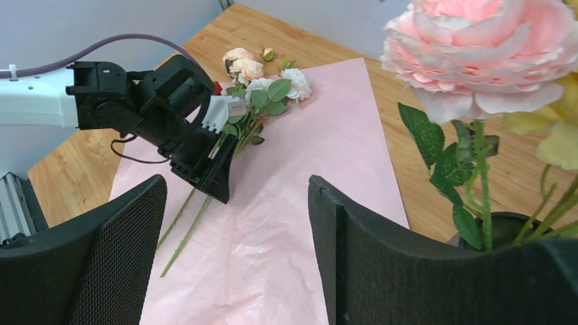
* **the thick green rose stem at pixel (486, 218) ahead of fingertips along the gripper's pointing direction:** 3 centimeters
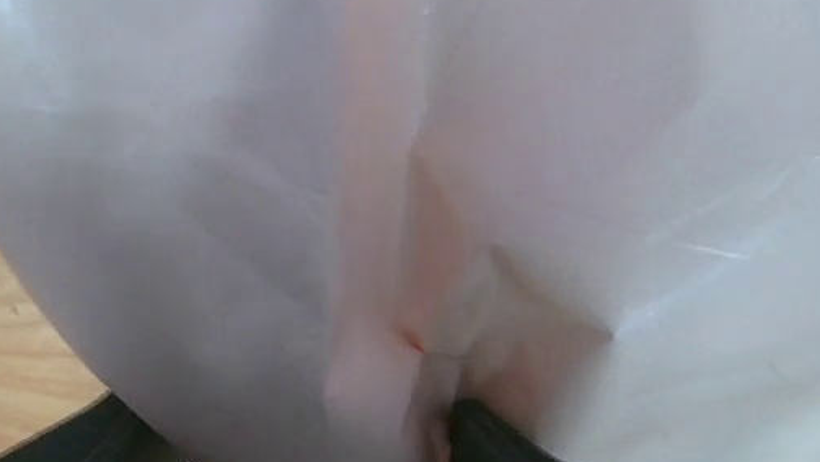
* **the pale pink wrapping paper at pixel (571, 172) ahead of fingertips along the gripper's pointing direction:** 2 centimeters
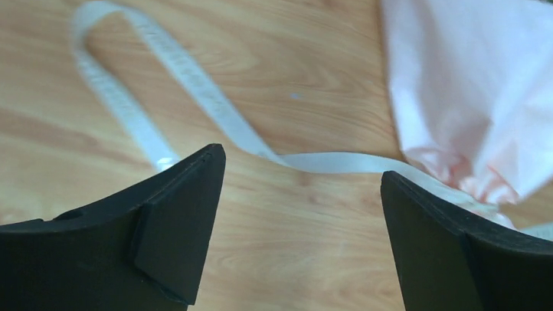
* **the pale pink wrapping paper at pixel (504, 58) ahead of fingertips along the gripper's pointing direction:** 14 centimeters
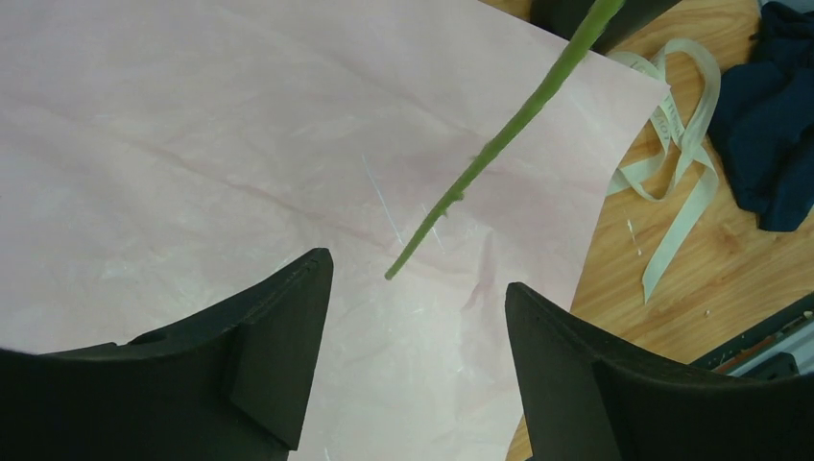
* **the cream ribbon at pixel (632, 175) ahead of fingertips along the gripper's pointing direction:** 27 centimeters
